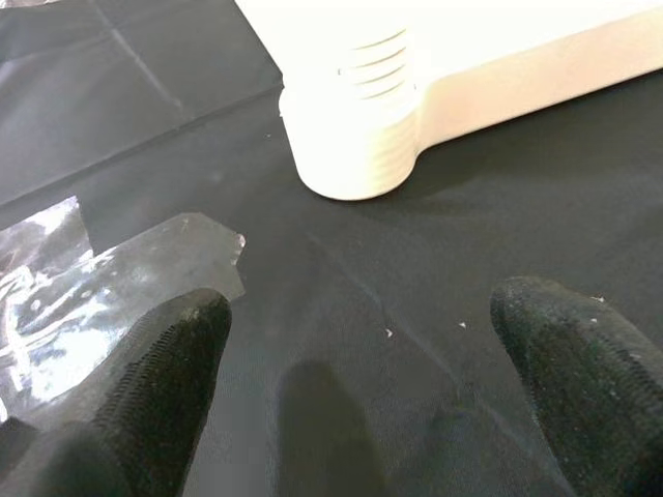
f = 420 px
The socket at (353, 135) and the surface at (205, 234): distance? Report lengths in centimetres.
about 8.0 cm
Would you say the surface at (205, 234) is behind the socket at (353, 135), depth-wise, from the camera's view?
yes
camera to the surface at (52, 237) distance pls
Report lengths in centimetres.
about 19.8 cm
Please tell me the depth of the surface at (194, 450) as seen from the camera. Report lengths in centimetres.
about 8.0 cm
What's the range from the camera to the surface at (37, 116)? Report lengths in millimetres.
about 277 mm
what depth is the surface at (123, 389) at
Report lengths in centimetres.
about 6.4 cm
